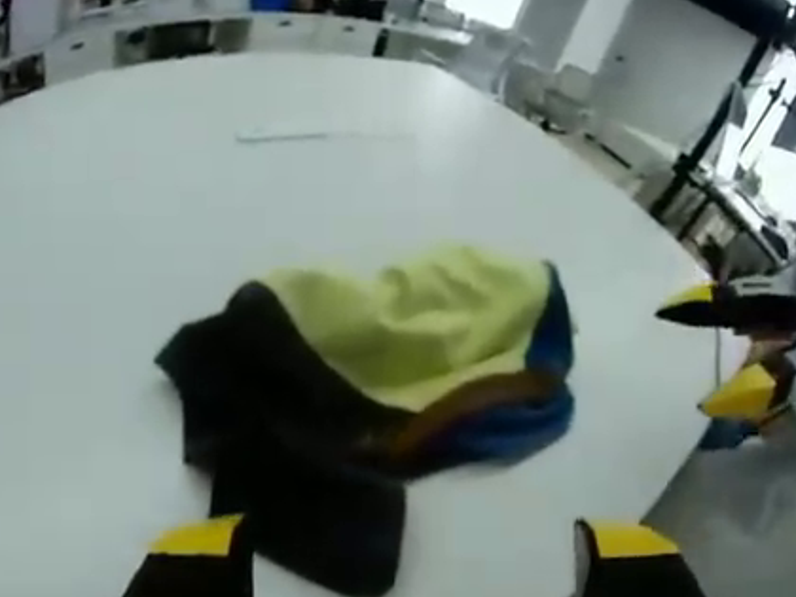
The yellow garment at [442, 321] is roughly 0.087 m across.
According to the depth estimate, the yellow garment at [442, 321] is 0.251 m from the camera.
